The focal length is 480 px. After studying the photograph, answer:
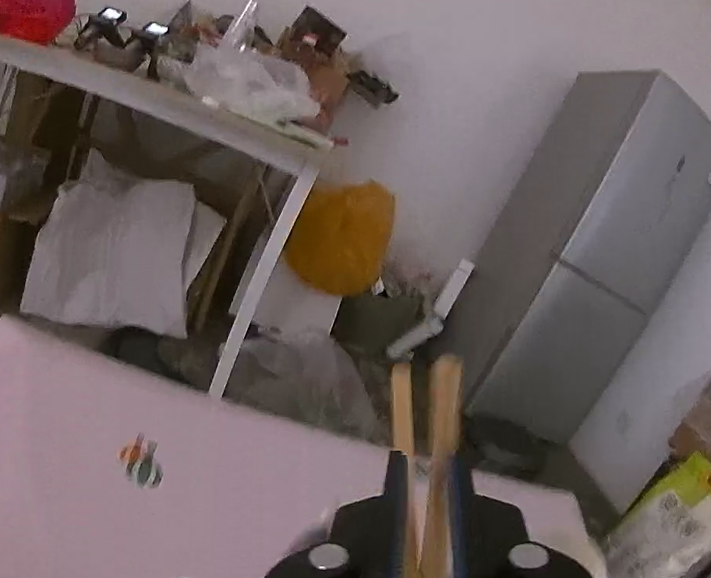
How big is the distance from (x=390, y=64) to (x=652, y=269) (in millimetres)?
1411

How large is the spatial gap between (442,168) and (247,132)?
1446 millimetres

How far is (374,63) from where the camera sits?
188.9 cm

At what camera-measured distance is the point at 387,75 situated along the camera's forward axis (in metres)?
1.92

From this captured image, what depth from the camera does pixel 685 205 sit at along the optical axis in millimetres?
1639

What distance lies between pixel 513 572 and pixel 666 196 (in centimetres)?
201.6

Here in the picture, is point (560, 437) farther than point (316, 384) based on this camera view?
Yes

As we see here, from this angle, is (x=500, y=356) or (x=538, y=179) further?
(x=538, y=179)

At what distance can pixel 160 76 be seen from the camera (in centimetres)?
97.3

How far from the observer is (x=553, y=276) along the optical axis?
1.68m

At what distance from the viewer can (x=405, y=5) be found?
6.055 feet

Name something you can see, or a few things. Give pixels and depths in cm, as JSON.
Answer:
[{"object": "cluttered desk", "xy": [115, 79], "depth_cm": 73.4}, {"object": "fridge", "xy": [599, 242], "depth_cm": 165.4}, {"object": "yellow bag", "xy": [341, 231], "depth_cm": 165.5}]

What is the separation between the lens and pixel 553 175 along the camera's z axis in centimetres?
189.0

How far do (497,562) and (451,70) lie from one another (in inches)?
86.14

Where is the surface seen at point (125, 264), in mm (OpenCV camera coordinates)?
(-684, -90, 1309)

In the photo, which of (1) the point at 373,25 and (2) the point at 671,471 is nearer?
(2) the point at 671,471

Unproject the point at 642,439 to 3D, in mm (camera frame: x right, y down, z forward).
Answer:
(1170, 603, 1643)

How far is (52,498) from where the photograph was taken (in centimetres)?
26.2
